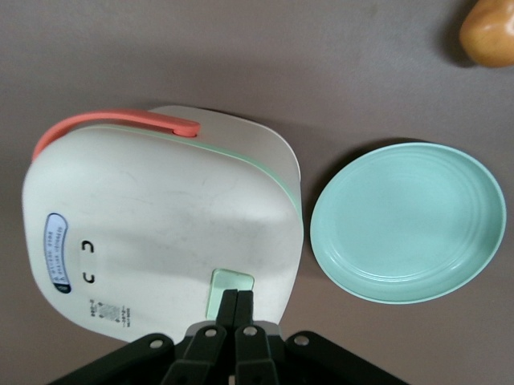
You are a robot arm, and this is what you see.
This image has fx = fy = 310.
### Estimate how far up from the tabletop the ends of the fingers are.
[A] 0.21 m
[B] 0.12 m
[A] 0.21 m

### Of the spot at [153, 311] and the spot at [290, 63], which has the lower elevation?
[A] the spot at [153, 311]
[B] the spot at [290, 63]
[B] the spot at [290, 63]

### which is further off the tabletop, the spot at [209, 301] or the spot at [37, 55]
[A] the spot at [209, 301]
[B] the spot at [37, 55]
[A] the spot at [209, 301]

